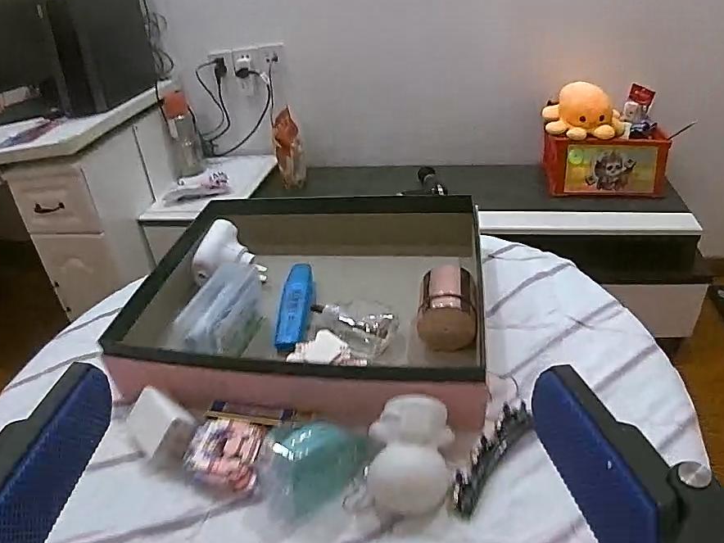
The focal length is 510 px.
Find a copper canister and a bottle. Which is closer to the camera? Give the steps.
Copper canister: pixel (448, 299), depth ≈ 35.8 cm
Bottle: pixel (184, 140), depth ≈ 149.5 cm
Comparison: 35.8 < 149.5
Closer to the camera: copper canister
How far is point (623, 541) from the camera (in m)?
0.062
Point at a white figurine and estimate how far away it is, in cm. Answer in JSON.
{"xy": [407, 480], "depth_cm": 25.2}
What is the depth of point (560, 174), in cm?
116.8
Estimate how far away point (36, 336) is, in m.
1.639
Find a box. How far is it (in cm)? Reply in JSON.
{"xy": [366, 246], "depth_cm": 52.2}
